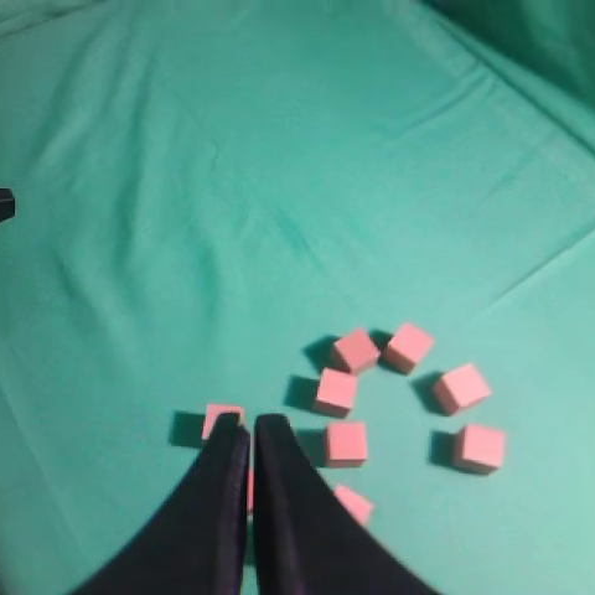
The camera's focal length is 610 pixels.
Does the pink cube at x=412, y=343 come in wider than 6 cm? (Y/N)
N.
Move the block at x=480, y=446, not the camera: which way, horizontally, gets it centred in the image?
left
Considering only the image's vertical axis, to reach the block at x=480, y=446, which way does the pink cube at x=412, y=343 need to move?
down
